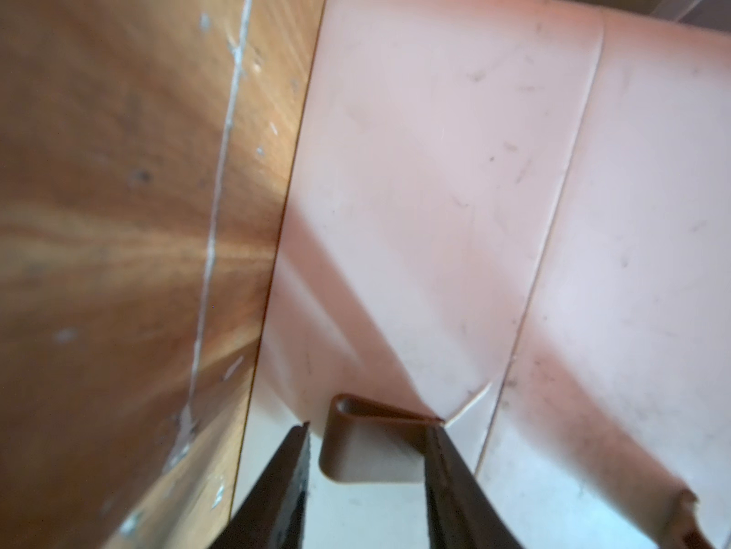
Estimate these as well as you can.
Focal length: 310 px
How far is the drawer handle seen at (370, 458) from where the picture was taken? 8.9 cm
Measure the drawer handle seen at (370, 458) to the spot at pixel (457, 35), straight line. 11.1 cm
distance camera the spot at pixel (485, 117) 8.2 cm
